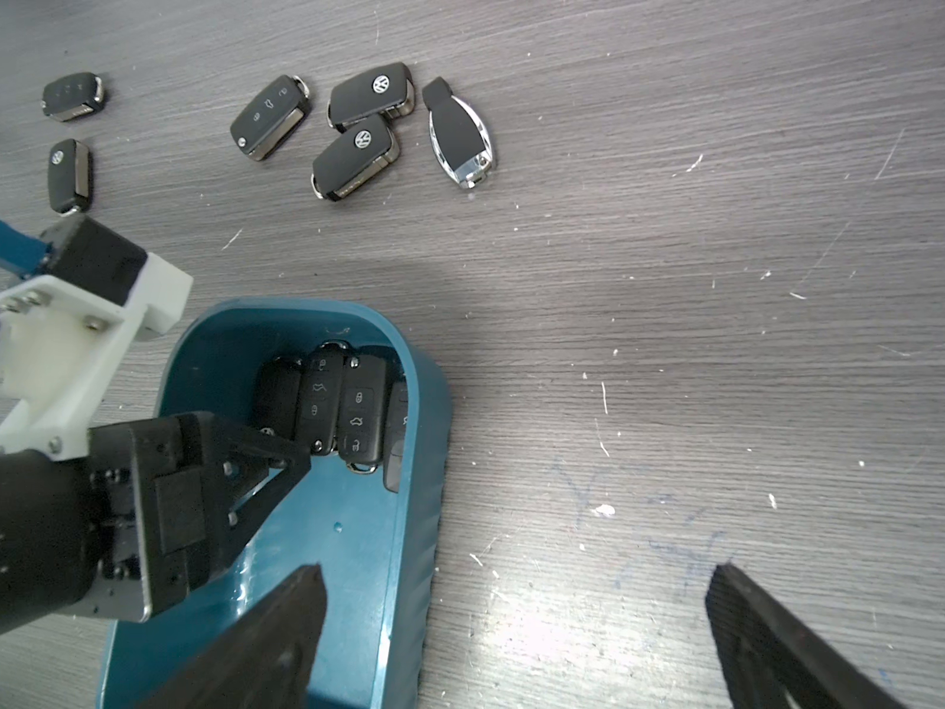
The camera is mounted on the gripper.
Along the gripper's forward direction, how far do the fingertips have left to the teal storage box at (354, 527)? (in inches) 4.6
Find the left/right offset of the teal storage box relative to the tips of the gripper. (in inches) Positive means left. 4.4
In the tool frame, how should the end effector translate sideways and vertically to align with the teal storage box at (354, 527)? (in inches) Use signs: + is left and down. [4.4, 4.5]
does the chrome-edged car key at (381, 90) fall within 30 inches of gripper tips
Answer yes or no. yes
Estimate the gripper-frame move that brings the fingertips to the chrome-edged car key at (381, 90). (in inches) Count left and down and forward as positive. [4.2, -4.7, 10.4]
